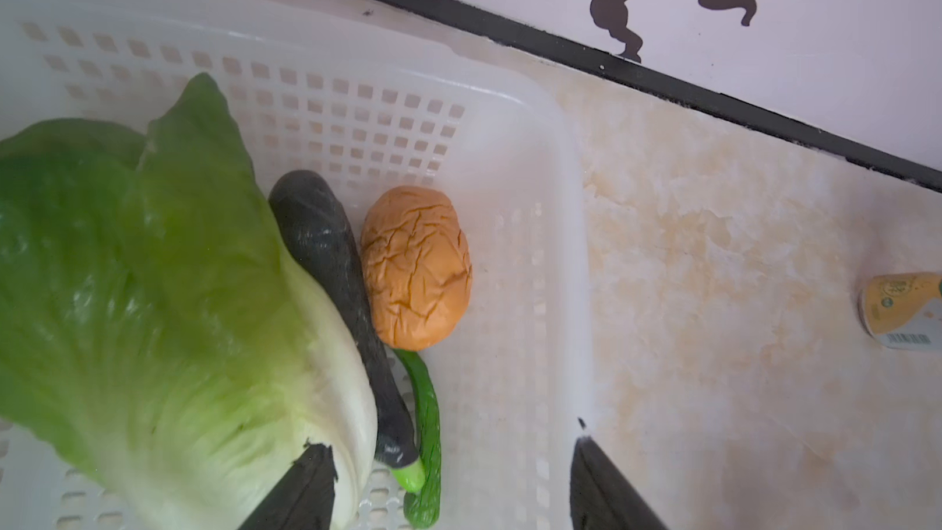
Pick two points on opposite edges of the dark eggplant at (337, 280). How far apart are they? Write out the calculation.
True size ≈ 16.8 cm
Opposite edges: (291, 171), (423, 482)
Size in pixels = sqrt((423 - 291)^2 + (482 - 171)^2) = 338 px
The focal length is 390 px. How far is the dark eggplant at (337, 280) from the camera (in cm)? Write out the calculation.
Distance = focal length * true size / size in pixels = 390 * 16.8 / 338 = 19.4 cm
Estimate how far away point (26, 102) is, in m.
0.15
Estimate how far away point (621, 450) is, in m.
0.28
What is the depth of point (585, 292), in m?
0.17
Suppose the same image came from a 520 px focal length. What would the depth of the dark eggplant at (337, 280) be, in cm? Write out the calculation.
Distance = focal length * true size / size in pixels = 520 * 16.8 / 338 = 25.8 cm
